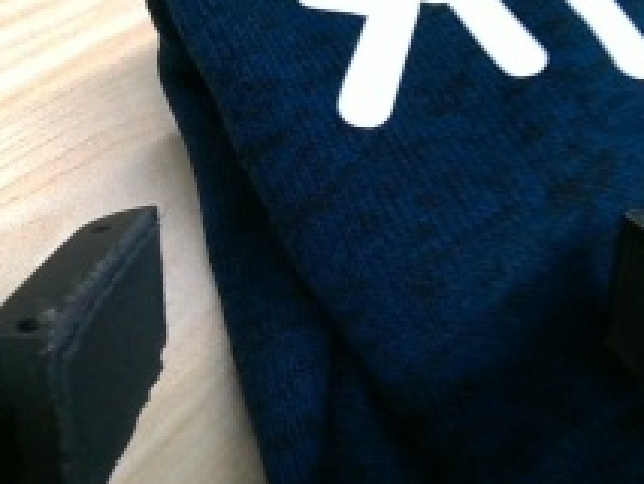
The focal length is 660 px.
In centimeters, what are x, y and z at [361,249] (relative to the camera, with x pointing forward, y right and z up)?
(10.0, 0.6, -0.1)

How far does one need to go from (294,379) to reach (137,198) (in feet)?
0.20

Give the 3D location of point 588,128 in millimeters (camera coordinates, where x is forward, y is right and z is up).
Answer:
(110, 45, 19)

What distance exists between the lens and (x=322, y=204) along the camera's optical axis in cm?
10.2

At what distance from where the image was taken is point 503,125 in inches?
4.22

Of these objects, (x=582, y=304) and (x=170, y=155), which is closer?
(x=582, y=304)

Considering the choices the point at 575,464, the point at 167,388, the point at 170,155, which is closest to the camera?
the point at 575,464

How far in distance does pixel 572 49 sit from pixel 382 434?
0.07 m

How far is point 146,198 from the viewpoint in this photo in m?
0.14

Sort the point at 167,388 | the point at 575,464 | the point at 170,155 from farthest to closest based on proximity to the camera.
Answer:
the point at 170,155
the point at 167,388
the point at 575,464

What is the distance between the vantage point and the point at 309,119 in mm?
105

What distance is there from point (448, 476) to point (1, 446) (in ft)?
0.20

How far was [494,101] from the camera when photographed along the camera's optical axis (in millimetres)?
109

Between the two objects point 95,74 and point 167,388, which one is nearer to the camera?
point 167,388

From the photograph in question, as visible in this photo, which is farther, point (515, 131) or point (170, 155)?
point (170, 155)

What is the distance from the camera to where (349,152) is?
10.3 cm

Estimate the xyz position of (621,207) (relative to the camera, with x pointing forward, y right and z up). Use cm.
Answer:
(10.6, 4.9, 0.6)

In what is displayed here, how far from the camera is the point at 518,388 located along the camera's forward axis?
9.7 cm

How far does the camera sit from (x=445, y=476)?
96 mm

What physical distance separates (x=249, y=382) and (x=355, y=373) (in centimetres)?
2.2

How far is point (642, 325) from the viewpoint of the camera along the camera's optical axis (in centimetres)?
8.9

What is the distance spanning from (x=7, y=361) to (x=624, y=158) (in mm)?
97

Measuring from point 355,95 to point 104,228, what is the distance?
0.04m
